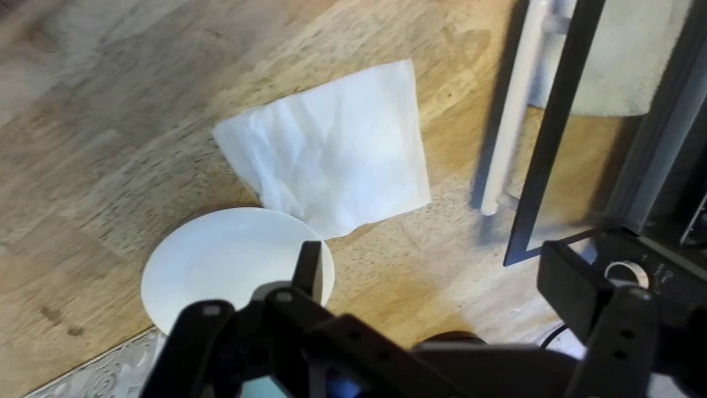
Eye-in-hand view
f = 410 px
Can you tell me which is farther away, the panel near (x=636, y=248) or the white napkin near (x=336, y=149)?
The panel
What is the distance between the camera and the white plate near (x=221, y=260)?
14.3 in
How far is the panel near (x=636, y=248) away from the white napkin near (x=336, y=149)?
13.7 in
